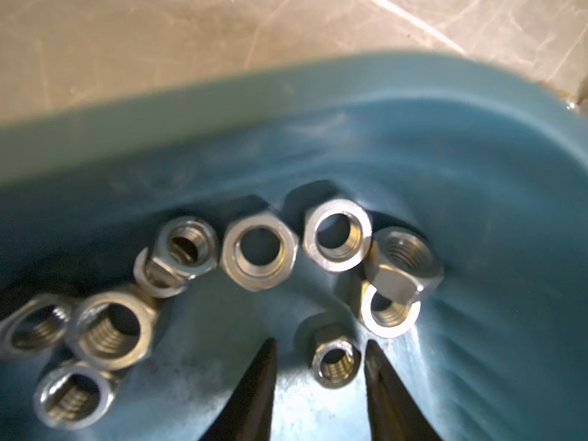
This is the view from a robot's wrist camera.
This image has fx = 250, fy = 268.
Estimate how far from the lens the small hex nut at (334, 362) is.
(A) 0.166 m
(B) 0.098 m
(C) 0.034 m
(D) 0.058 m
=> B
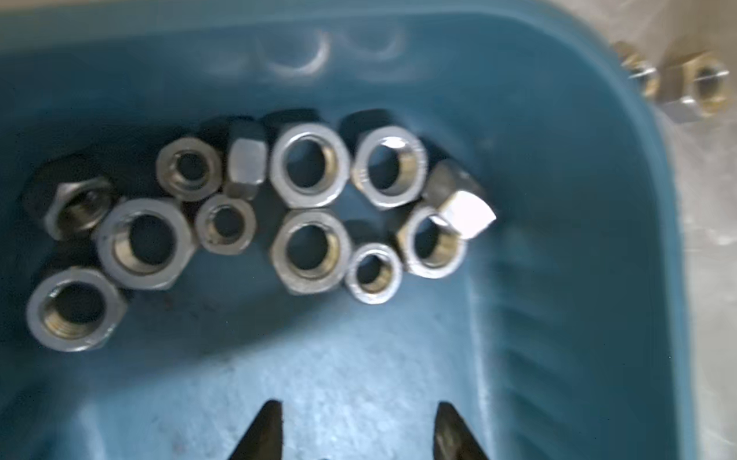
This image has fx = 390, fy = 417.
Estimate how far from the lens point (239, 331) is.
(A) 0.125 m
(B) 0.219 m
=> A
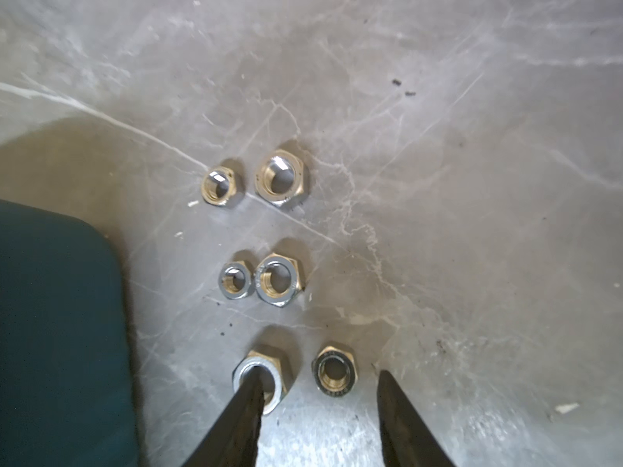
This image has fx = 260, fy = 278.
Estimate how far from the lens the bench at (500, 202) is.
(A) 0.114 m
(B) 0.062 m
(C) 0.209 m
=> A
